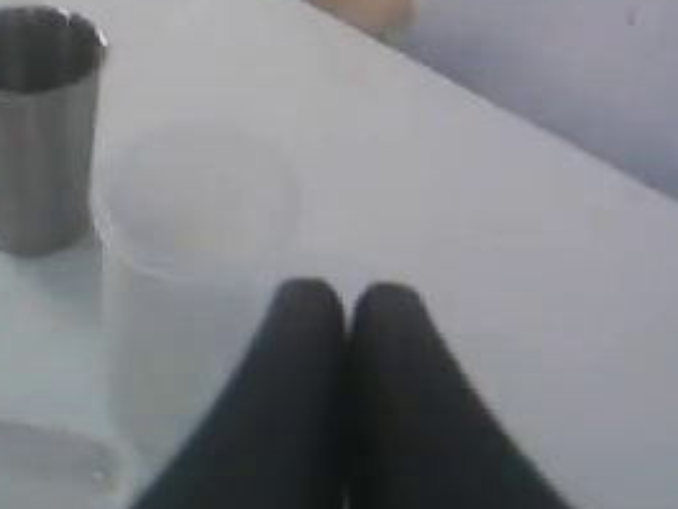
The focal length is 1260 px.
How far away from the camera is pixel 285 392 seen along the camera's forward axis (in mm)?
96

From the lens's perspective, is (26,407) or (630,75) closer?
(26,407)

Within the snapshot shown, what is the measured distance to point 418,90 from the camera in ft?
3.135

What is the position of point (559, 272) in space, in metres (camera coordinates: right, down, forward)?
(0.141, 0.011, 0.817)

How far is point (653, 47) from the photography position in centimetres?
85.9

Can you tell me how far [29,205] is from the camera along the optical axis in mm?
708

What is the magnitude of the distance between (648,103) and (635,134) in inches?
1.17

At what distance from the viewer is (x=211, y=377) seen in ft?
2.018

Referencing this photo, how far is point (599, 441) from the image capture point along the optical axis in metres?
0.719

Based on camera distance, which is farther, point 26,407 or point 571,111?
point 571,111

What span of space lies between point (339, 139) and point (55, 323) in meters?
0.259

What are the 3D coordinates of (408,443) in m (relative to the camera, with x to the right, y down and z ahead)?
(0.005, 0.013, 0.090)

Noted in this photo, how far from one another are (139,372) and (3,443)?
101 mm

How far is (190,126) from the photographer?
79.8 cm

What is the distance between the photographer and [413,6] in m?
0.970

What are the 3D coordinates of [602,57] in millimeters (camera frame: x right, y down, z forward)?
(188, -140, 889)

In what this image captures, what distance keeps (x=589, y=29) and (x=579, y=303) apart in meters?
0.208

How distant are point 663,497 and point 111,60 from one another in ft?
1.645

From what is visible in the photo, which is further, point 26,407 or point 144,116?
point 144,116

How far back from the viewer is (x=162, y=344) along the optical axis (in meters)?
0.597

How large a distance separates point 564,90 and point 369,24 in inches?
6.92
